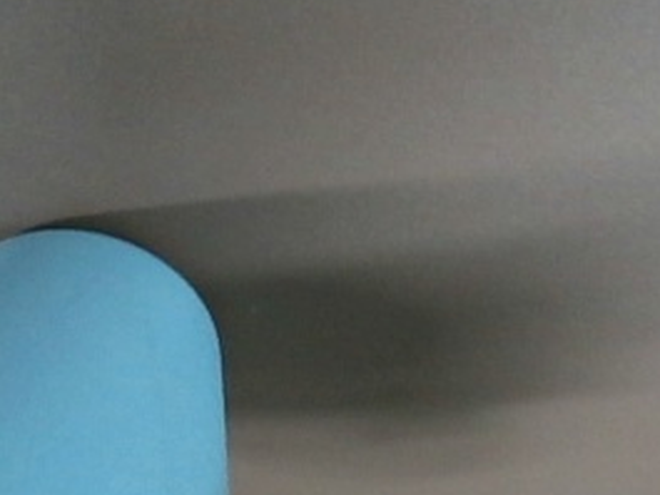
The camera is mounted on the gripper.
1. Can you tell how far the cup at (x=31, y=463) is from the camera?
Estimated at 130 mm.
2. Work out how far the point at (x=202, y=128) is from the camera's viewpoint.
179 mm.
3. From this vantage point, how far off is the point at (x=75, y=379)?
It's 149 mm away.
